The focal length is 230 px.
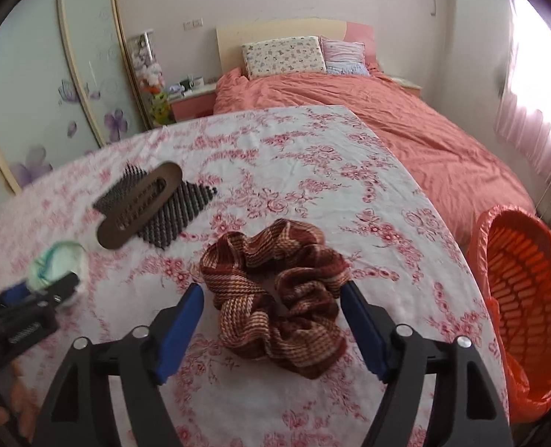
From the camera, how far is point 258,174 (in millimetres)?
224

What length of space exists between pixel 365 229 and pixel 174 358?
6.08 inches

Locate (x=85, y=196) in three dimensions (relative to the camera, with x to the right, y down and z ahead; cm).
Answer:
(-26.9, -4.1, 23.8)

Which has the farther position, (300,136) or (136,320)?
(300,136)

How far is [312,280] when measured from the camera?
0.367 feet

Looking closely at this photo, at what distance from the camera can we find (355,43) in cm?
155.4

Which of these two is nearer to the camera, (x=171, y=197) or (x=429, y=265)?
(x=429, y=265)

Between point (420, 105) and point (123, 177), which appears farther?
point (420, 105)

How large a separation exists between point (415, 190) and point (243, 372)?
218 millimetres

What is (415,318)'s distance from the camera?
0.117m

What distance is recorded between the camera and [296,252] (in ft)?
0.408

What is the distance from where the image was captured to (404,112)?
104.0 cm

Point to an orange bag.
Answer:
[523,314]

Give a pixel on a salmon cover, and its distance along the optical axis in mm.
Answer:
(404, 137), 828 mm

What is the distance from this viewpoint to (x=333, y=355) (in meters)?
0.085

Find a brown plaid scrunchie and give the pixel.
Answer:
[278, 296]

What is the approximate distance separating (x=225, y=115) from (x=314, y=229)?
308 millimetres

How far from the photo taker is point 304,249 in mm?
123

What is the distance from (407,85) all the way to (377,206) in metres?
2.380

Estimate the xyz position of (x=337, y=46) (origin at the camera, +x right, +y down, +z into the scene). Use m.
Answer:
(0.566, -1.614, 1.549)
